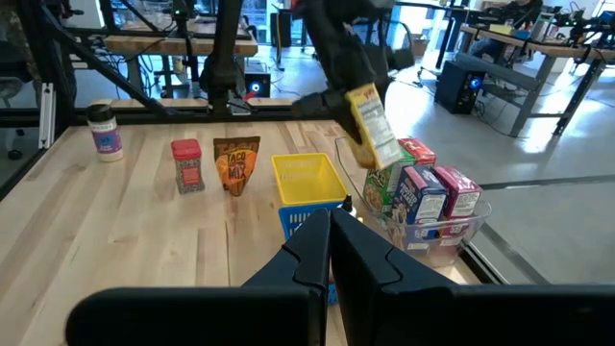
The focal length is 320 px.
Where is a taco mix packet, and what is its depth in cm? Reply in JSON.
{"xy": [235, 150], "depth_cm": 54.6}
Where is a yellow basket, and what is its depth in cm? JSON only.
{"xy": [310, 185], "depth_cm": 62.8}
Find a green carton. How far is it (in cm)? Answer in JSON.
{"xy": [381, 179], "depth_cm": 53.1}
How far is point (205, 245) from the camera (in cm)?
47.7
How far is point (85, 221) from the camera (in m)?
0.49
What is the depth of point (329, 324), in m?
0.39
